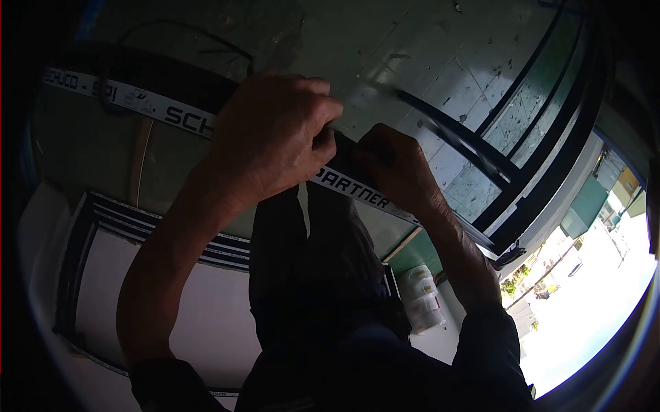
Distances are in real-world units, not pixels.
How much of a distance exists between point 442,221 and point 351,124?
3.143 feet

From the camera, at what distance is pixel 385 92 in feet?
3.260

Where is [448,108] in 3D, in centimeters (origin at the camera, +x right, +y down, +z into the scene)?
(70.3, -63.8, 114.4)

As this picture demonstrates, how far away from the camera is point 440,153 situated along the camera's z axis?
54.32 inches

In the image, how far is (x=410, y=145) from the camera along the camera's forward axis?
0.222m

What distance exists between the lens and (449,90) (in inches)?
41.40

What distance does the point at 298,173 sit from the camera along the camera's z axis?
15.4 centimetres

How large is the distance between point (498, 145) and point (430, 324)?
6.835 feet

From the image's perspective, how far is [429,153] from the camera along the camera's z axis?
135.2 centimetres

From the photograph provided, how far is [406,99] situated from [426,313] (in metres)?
2.205

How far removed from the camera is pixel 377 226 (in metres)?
2.040

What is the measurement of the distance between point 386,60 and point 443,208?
99.6 centimetres

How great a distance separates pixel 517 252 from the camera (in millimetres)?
3773

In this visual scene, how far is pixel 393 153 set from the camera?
0.759 ft

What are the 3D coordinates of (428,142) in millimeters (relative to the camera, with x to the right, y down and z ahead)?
(586, -426, 1286)

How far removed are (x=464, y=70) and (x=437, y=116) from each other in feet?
1.765

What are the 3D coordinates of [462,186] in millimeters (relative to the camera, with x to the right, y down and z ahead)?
(1134, -180, 1727)
